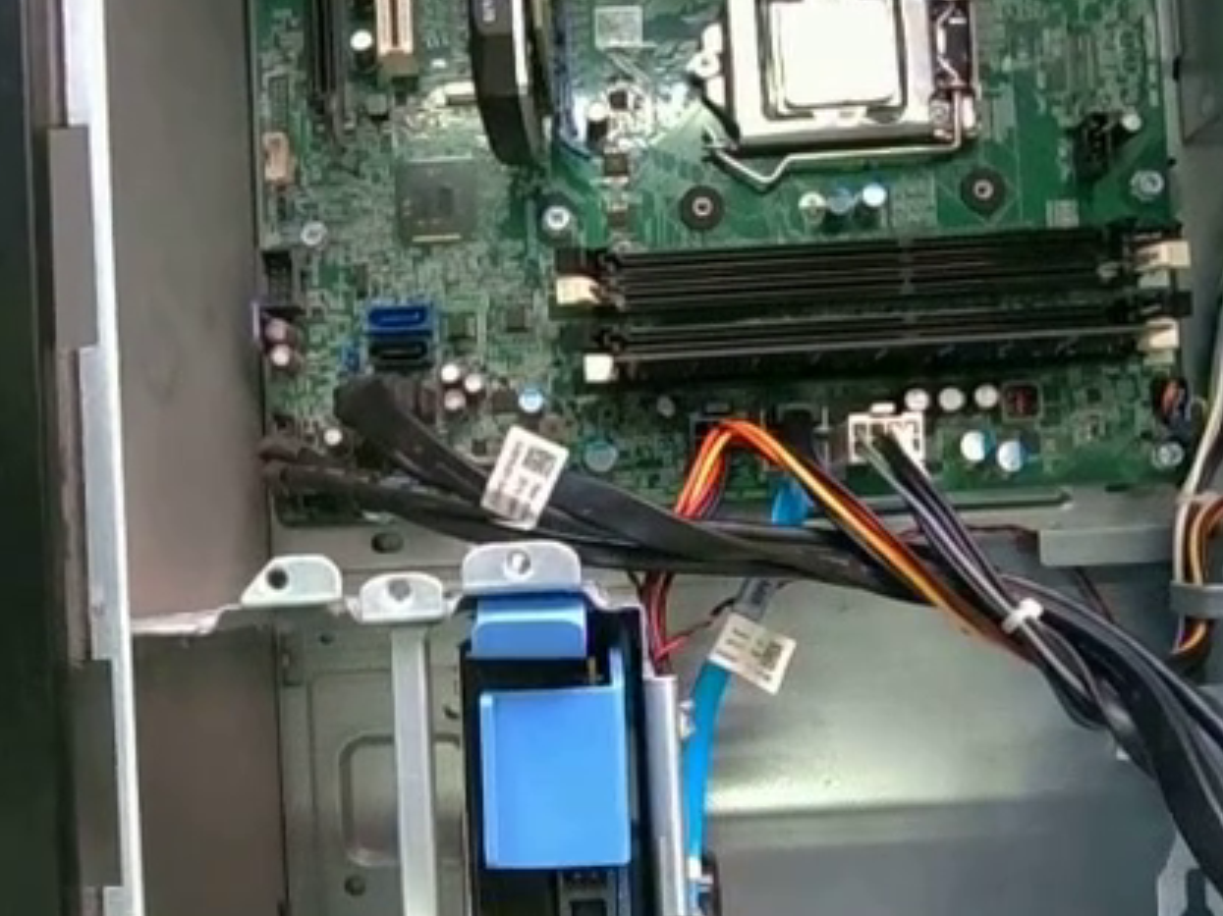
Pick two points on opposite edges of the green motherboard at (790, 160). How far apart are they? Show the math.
Physical span: about 24.4 cm
Endpoints: (260, 160), (1168, 160)
Span in the image = 1168 - 260 = 908 px
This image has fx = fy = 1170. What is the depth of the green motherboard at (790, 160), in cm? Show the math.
Distance = focal length * physical span / span in the image = 1170 * 24.4 / 908 = 31.4 cm
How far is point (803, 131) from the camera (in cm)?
30.9
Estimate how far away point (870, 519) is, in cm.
25.7
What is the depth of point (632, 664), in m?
0.182
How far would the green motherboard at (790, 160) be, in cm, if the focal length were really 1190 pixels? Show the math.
Distance = focal length * physical span / span in the image = 1190 * 24.4 / 908 = 32.0 cm
